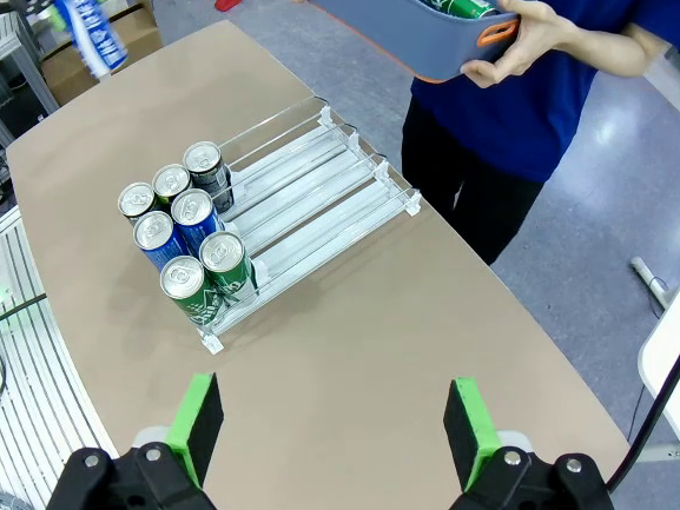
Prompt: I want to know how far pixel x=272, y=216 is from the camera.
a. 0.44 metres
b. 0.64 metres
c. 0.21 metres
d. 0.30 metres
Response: b.

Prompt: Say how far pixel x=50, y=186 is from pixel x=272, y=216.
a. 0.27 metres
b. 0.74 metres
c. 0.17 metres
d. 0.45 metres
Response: d.

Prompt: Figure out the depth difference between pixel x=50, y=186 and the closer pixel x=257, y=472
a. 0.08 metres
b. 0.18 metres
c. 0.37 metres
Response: b.

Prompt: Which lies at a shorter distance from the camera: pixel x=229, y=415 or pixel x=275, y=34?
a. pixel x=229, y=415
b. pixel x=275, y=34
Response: a.

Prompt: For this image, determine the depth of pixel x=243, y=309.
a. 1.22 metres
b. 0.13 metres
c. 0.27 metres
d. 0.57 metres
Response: d.

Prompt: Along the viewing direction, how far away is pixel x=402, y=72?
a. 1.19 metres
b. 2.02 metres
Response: b.

